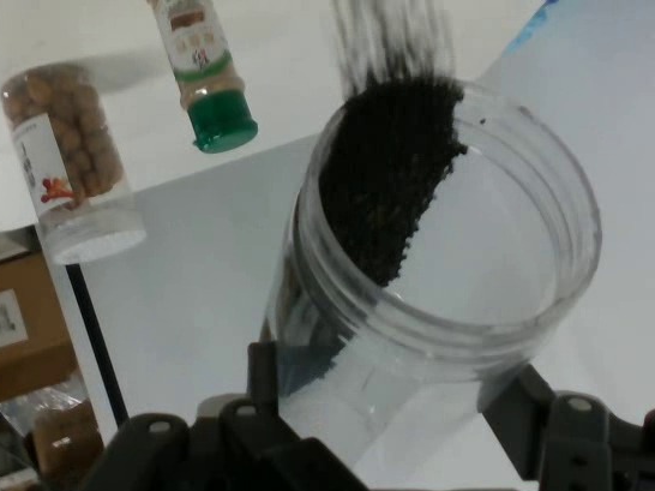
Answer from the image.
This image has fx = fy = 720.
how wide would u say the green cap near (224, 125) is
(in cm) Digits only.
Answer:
3
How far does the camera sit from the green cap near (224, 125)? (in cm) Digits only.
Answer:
39
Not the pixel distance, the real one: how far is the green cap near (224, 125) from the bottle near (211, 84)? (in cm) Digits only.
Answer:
2
